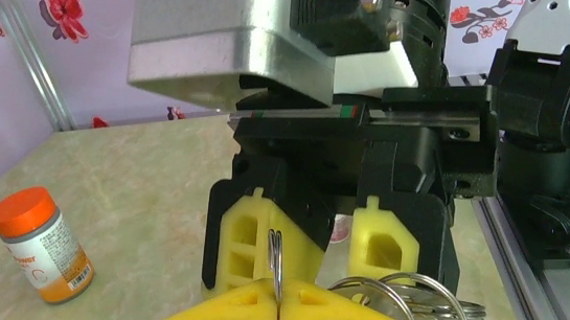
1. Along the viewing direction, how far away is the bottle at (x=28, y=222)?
Estimated at 36.0 cm.
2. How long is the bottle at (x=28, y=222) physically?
I make the bottle at (x=28, y=222) about 11.5 cm.
